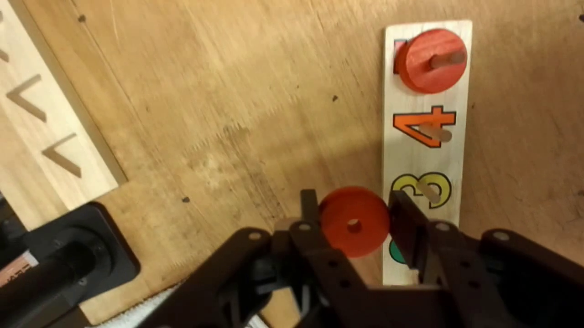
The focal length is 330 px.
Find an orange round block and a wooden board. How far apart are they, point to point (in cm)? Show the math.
Orange round block: at (353, 208), depth ≈ 16.3 cm
Wooden board: at (422, 161), depth ≈ 23.4 cm
Offset in the image plane ≈ 6.5 cm
Depth offset = 23.4 - 16.3 = 7.1 cm
Straight-line distance = sqrt(offset in the image plane^2 + depth offset^2) = sqrt(6.5^2 + 7.1^2) = 9.6 cm
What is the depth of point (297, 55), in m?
0.236
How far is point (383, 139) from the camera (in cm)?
23.9
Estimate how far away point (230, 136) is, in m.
0.256
